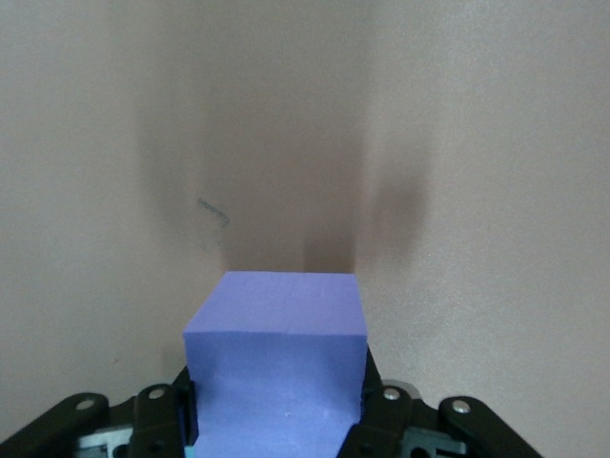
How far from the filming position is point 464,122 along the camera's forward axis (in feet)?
0.545

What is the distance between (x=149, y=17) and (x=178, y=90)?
36mm

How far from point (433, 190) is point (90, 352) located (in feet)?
0.736

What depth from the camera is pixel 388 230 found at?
0.599ft

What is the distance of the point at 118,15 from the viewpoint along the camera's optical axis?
182 millimetres

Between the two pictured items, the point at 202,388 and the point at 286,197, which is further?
the point at 286,197

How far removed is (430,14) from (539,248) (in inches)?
4.61

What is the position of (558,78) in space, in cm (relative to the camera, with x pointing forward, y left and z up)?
(15.6, -10.7, 6.6)

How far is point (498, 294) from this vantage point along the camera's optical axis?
18.0cm

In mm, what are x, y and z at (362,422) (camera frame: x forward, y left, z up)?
(94, -14, -48)

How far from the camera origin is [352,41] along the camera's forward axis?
0.167 metres

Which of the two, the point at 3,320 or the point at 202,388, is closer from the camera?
the point at 202,388

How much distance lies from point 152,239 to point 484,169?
17.5 cm

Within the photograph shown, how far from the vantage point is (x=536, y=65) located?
157mm

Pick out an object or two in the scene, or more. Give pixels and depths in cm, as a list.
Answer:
- purple block (276, 348): 11.5 cm

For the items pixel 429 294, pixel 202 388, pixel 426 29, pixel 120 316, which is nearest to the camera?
pixel 202 388

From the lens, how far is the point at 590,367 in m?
0.181

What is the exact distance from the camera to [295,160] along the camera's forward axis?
0.599 feet
